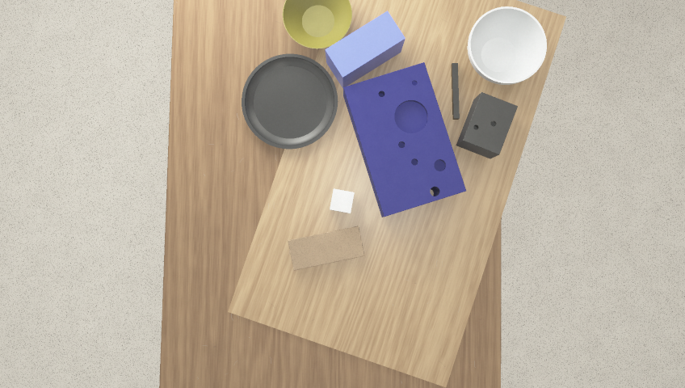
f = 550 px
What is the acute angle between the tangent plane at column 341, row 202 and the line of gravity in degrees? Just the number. 90
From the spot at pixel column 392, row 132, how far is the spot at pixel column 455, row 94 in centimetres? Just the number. 12.5
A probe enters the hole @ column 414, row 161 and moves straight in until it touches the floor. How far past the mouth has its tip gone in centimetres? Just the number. 0.8
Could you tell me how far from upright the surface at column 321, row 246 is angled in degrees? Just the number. 90
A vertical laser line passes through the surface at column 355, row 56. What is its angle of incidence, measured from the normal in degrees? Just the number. 0
